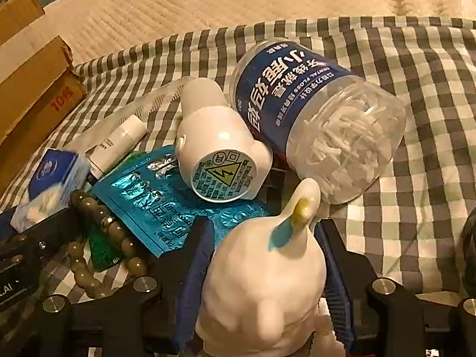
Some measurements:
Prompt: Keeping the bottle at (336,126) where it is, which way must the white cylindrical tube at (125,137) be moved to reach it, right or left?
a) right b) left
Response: a)

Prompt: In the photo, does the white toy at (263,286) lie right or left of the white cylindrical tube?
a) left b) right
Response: b)

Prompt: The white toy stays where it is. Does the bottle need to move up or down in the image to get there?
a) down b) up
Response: a)

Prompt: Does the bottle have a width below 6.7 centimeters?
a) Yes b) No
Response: a)

